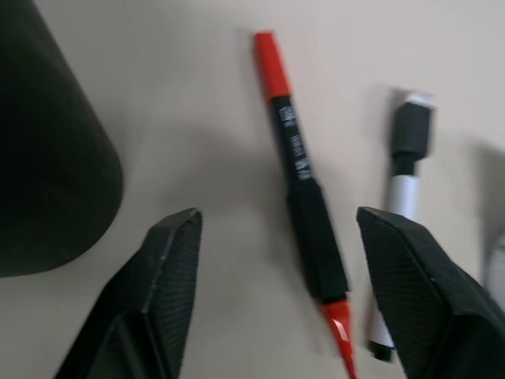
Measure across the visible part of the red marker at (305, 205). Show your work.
Real size ≈ 1.4 cm
Endpoints: (288, 210), (324, 201)
Apparent size = √((324 - 288)² + (210 - 201)²) = 37 px
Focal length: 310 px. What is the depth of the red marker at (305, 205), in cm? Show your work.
Depth = focal length · real size / apparent size = 310 · 1.4 / 37 = 11.7 cm
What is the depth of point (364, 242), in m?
0.110
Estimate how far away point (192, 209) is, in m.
0.109
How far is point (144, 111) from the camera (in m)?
0.122
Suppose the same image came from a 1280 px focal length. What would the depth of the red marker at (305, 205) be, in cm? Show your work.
Depth = focal length · real size / apparent size = 1280 · 1.4 / 37 = 48.4 cm
